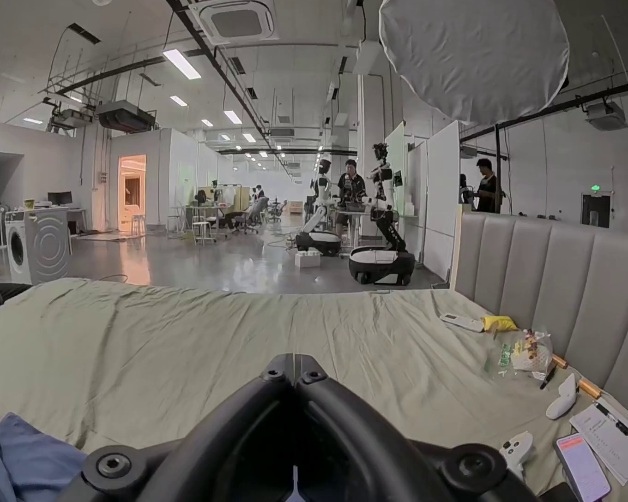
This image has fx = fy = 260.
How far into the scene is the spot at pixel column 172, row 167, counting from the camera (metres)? It's 6.22m away.
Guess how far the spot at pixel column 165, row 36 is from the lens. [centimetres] It's roughly 327cm from the lens.
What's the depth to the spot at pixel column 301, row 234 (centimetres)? Estimated at 419cm.
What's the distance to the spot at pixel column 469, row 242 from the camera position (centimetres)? I'd say 96cm.
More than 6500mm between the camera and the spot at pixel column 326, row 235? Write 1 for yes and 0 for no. 0
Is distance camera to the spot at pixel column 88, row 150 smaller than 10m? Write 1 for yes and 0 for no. 1
